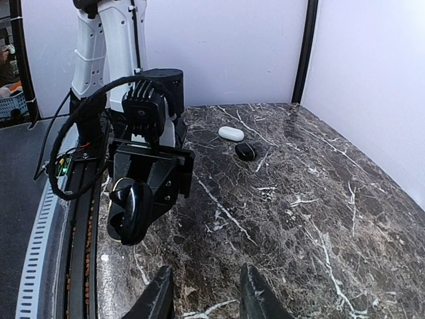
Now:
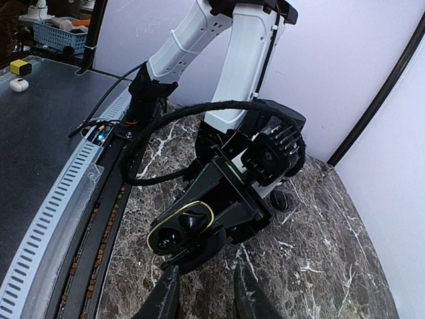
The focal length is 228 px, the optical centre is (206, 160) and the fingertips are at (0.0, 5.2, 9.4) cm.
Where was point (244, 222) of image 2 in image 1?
[170, 172]
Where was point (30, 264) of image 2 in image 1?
[32, 294]
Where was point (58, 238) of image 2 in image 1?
[49, 263]
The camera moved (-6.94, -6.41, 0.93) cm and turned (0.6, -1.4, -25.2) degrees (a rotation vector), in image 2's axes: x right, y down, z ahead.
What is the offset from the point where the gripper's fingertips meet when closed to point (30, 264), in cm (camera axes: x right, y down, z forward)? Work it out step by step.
Match in image 1: (32, 294)
Lens distortion: too large to triangulate
Depth ≈ 21.0 cm
Right of the camera ≈ -22.5 cm
Down from the camera ≈ 13.4 cm
From the fingertips = (right, down, depth) - fingertips = (-22.5, 13.4, 21.0) - (0.0, 5.2, 9.4) = (-22.5, 8.2, 11.6) cm
Would the fingertips close on that exact spot? no
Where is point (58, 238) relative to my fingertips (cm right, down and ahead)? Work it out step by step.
Match in image 1: (49, 263)
Lens distortion: too large to triangulate
Depth ≈ 25.7 cm
Right of the camera ≈ -20.4 cm
Down from the camera ≈ 10.8 cm
From the fingertips = (right, down, depth) - fingertips = (-20.4, 10.8, 25.7) - (0.0, 5.2, 9.4) = (-20.4, 5.6, 16.3) cm
Would the fingertips close on that exact spot? no
